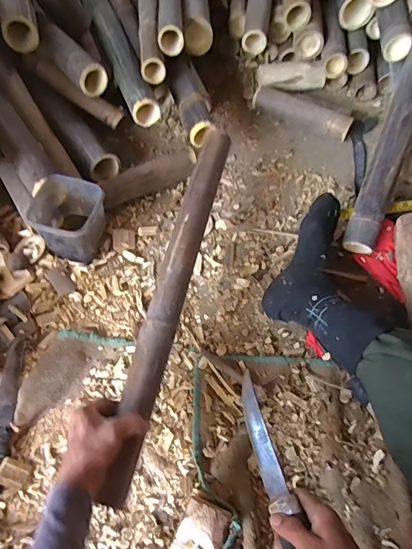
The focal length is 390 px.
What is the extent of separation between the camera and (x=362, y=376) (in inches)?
21.04

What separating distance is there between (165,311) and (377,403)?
1.057ft

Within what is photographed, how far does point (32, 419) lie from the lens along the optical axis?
1.986 feet

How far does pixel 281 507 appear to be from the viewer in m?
0.44

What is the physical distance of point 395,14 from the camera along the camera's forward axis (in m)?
0.84

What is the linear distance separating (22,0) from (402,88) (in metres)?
0.75

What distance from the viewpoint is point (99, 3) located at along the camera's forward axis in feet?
3.21

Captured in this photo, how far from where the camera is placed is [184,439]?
59.4 cm

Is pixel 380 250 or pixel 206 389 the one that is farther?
pixel 380 250

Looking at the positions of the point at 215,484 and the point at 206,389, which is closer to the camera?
the point at 215,484

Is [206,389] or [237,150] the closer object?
[206,389]

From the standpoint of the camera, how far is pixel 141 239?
801 millimetres

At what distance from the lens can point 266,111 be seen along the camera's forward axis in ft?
3.14

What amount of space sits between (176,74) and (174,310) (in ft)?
1.78

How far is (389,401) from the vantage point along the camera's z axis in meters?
0.49

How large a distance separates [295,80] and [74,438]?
0.91 meters

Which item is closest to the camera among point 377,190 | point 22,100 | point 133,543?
point 133,543

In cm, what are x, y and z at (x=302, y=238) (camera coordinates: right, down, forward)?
(16.9, -5.8, 69.8)

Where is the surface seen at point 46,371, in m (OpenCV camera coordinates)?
(-0.276, 0.170, 0.641)

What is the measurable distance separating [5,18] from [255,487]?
38.15 inches

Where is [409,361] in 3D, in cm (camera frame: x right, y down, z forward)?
(26.2, 11.4, 49.6)

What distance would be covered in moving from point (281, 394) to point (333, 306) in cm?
16.8

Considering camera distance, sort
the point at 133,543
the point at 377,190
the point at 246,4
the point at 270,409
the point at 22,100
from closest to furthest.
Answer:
the point at 133,543
the point at 270,409
the point at 377,190
the point at 22,100
the point at 246,4
